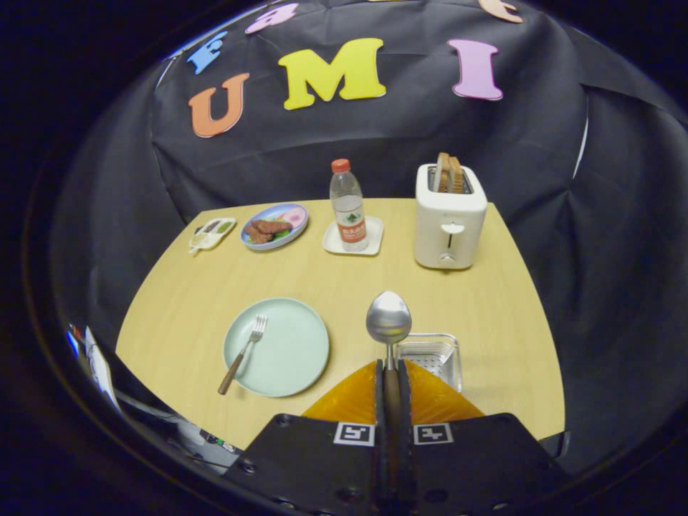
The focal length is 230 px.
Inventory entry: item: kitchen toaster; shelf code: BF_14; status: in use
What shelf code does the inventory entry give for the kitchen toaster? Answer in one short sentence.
The shelf code is BF_14.
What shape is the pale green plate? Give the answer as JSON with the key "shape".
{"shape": "round"}
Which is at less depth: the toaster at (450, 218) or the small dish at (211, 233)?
toaster
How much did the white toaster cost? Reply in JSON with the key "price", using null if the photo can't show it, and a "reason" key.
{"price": null, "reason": "The photo doesn't show what the toaster cost."}
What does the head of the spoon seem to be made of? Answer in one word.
Metal
